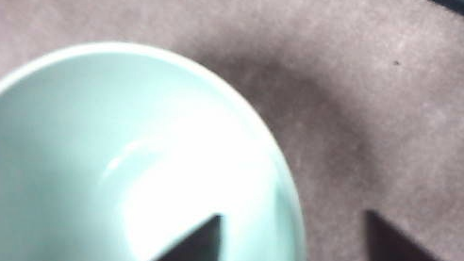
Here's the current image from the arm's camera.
In this image, the teal bowl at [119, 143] sits on the gripper's left.
Projected onto the approach axis, the distance from the fingertips to the teal bowl comes to 4.5 cm.
